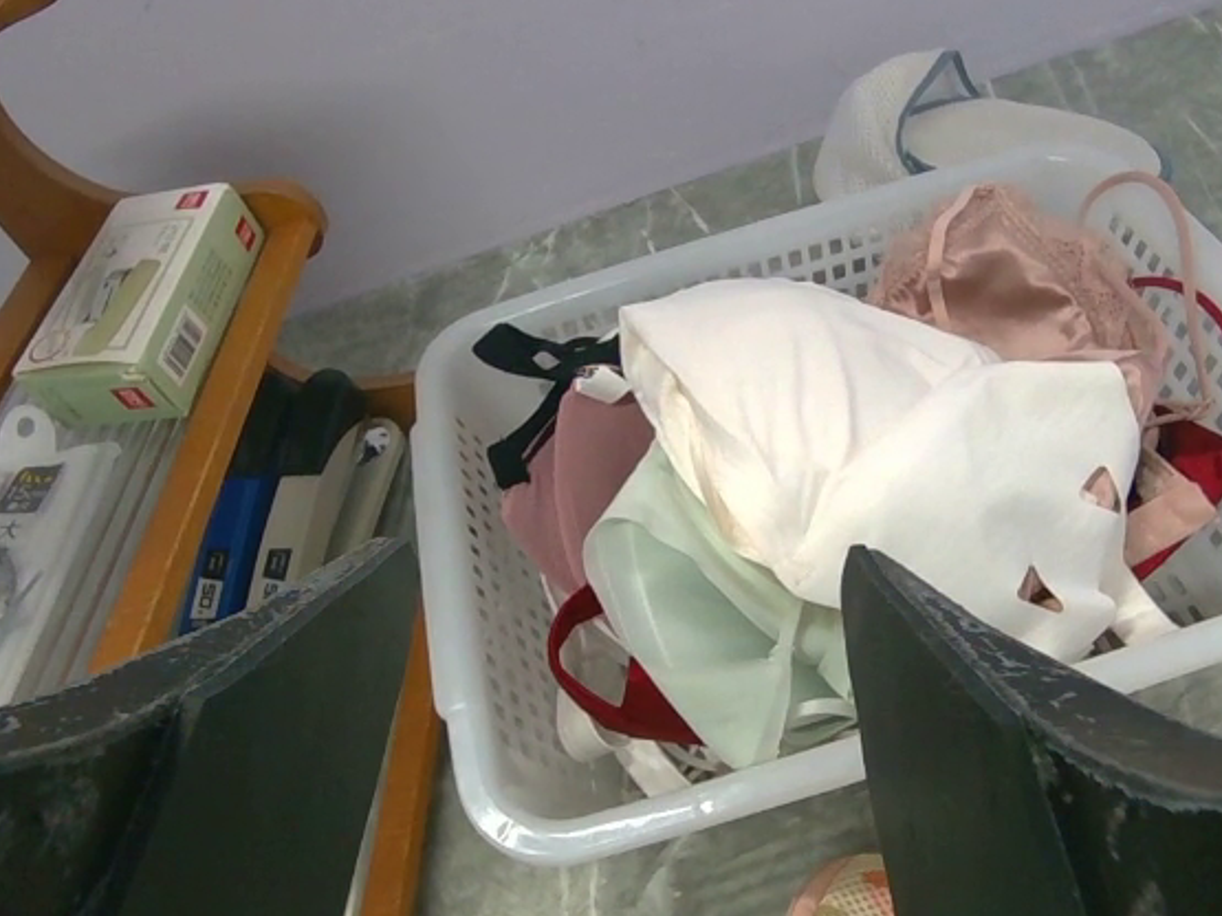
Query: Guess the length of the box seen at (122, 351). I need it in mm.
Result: Approximately 118mm.
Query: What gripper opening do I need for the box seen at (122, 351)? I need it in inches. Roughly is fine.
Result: Approximately 3in.
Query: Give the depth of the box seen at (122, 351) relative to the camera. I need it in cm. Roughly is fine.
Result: Approximately 36cm.
